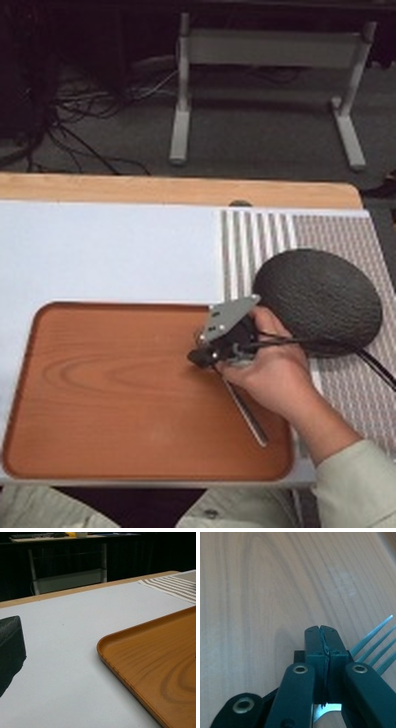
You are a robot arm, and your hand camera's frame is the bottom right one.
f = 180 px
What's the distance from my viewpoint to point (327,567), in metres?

0.146 metres

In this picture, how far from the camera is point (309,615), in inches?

5.0 inches

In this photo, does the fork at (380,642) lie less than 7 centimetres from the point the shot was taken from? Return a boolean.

False

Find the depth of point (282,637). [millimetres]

121 millimetres

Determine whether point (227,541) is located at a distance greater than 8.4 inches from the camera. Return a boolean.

False

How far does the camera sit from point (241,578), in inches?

5.5 inches

